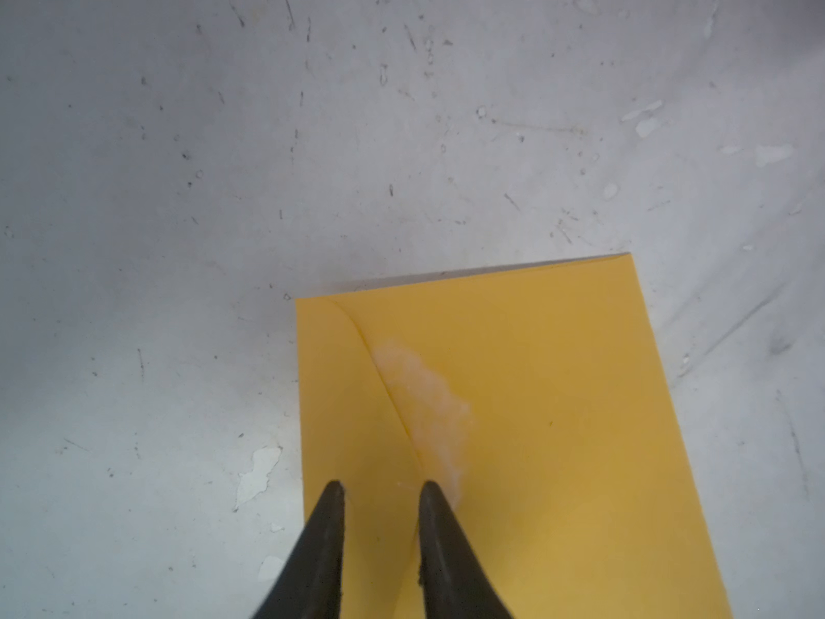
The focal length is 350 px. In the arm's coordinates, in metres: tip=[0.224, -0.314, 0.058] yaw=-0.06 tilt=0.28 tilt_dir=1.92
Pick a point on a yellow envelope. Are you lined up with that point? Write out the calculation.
Yellow envelope: pixel (484, 383)
Spot straight below the gripper: (387, 484)
Offset right in the picture ≈ 0.029 m
Offset up in the picture ≈ 0.026 m
Picture right, in the arm's axes = (cos(yaw), sin(yaw)) = (cos(-0.06), sin(-0.06)) = (0.998, -0.060)
Picture up, in the arm's axes = (-sin(yaw), cos(yaw)) = (0.060, 0.998)
Move = offset right · picture right + offset up · picture up = 0.029 · (0.998, -0.060) + 0.026 · (0.060, 0.998) = (0.031, 0.024) m
Target = tip + move = (0.224, -0.314) + (0.031, 0.024) = (0.255, -0.290) m
Distance to move = √(0.031² + 0.024²) = 0.039 m
Lined up (within 0.02 m)? 0.039 ≥ 0.02, so no
